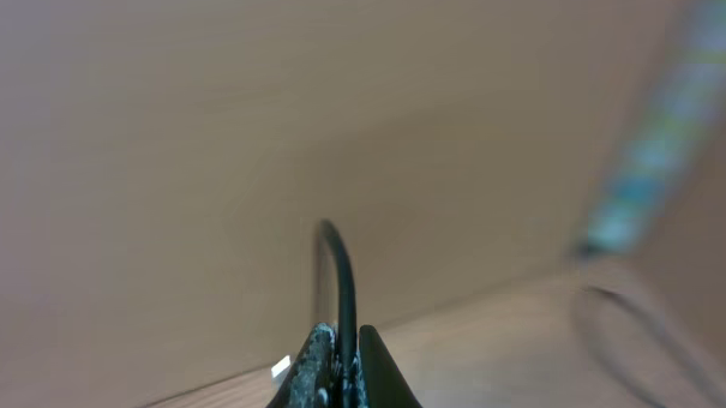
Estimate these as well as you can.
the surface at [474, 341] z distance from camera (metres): 0.500
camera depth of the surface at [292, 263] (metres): 0.383
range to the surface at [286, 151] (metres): 0.293
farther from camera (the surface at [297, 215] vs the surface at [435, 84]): surface at [297, 215]
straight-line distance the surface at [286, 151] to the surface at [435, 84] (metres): 0.122
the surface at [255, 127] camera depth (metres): 0.271
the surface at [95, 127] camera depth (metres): 0.239
